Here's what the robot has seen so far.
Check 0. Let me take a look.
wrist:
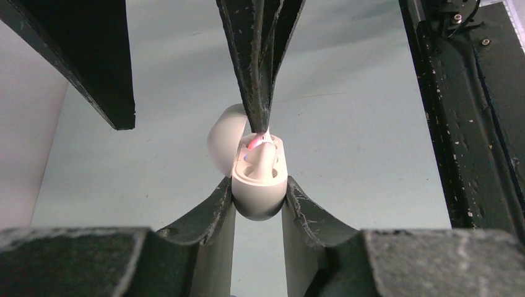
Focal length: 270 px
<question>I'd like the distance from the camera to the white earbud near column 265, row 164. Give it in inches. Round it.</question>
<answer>4 inches</answer>
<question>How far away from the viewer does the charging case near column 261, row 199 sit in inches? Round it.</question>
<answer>4 inches</answer>
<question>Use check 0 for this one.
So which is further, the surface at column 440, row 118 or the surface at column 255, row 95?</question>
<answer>the surface at column 440, row 118</answer>
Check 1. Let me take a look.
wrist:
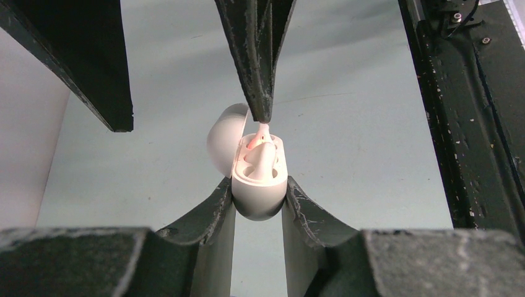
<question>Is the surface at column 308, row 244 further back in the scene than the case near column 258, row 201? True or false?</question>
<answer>false</answer>
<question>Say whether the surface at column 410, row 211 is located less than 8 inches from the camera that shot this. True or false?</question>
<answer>false</answer>
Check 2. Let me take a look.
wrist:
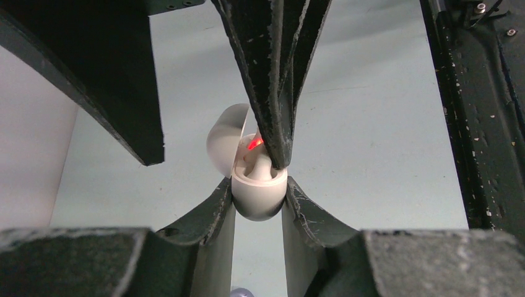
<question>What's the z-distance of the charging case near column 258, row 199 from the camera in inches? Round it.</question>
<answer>4 inches</answer>
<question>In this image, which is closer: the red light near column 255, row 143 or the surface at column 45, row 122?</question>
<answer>the red light near column 255, row 143</answer>
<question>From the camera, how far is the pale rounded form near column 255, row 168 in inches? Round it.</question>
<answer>4 inches</answer>
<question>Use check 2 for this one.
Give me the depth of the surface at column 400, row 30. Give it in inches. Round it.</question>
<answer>17 inches</answer>
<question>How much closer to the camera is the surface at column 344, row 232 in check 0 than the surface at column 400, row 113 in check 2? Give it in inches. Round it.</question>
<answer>12 inches</answer>
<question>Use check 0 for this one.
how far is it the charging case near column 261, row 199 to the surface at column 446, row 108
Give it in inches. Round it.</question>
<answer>15 inches</answer>
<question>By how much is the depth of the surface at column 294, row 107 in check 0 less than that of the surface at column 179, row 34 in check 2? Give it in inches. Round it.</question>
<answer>5 inches</answer>
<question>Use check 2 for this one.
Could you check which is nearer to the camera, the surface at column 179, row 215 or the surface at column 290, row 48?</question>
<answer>the surface at column 290, row 48</answer>
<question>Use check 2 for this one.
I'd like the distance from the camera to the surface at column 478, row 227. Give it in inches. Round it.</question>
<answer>13 inches</answer>
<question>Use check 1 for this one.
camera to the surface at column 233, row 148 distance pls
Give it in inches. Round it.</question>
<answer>4 inches</answer>
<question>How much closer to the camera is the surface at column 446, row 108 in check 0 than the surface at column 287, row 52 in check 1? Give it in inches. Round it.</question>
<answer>4 inches</answer>
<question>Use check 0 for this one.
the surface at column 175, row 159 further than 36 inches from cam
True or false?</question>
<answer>false</answer>
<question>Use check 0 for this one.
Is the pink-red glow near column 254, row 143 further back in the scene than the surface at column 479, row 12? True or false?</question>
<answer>false</answer>
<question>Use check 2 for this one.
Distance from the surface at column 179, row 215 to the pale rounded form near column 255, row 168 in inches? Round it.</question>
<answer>15 inches</answer>
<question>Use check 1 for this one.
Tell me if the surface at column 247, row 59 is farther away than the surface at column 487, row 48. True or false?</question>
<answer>false</answer>
